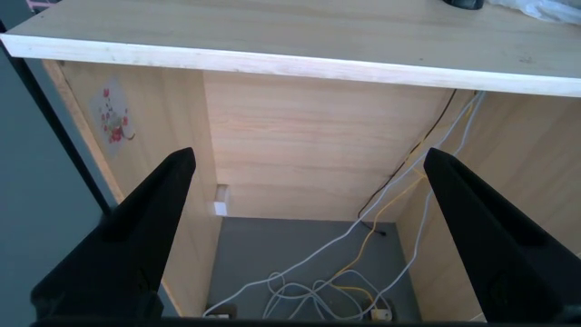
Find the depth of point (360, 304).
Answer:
109 centimetres from the camera.
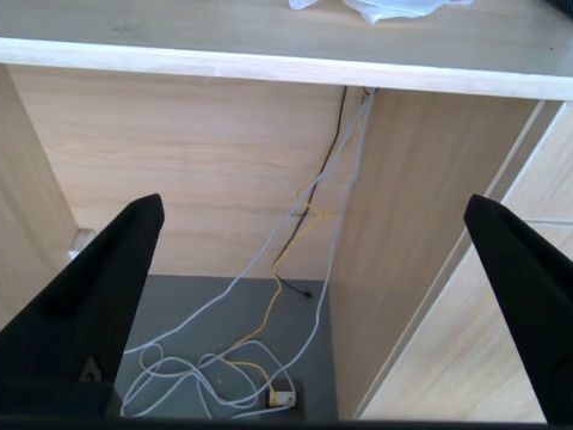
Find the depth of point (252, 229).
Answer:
115 centimetres from the camera.
